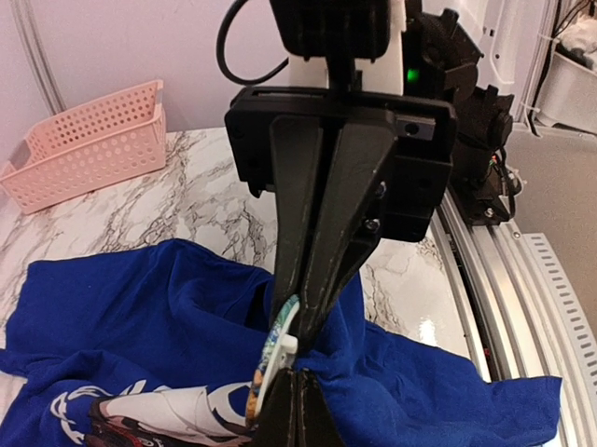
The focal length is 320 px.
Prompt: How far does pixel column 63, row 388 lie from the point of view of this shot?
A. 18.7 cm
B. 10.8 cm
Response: A

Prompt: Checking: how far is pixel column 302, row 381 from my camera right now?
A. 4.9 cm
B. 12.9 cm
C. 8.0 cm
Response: C

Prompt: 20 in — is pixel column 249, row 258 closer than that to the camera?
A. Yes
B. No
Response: A

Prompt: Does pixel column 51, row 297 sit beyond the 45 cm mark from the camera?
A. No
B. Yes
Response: A

